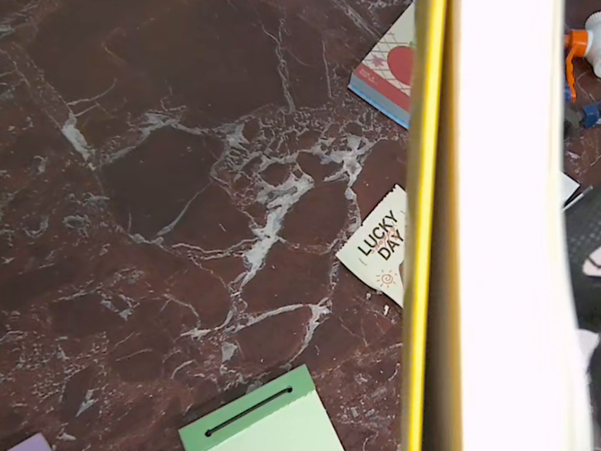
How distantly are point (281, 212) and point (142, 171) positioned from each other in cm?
11.3

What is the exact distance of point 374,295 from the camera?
448 mm

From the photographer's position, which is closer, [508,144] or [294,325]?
[508,144]

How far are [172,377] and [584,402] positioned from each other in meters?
0.368

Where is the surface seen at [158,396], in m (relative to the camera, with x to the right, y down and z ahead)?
(-0.092, 0.110, 0.398)

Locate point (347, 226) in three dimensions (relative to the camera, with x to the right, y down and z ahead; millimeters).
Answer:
(43, 2, 474)

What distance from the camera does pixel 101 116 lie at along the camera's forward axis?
0.493 m

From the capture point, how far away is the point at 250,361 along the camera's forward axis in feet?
1.361

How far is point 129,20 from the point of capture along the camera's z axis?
54.2cm

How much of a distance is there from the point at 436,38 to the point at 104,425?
0.378 metres

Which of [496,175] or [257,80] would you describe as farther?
[257,80]

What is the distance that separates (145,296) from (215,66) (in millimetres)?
213

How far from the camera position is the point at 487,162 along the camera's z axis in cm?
6.6

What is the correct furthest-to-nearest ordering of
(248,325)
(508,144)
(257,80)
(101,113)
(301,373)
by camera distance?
1. (257,80)
2. (101,113)
3. (248,325)
4. (301,373)
5. (508,144)

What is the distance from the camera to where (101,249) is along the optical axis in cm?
44.2

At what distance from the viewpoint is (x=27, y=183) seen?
45.9cm

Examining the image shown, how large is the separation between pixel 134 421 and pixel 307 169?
0.750 feet

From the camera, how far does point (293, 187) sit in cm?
48.4

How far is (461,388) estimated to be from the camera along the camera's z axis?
6.7 cm

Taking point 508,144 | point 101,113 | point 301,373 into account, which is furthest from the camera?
point 101,113

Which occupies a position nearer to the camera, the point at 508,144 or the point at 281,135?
the point at 508,144

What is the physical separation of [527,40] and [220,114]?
0.458 meters

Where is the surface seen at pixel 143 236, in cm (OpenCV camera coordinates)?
(-11.3, 0.9, 44.9)
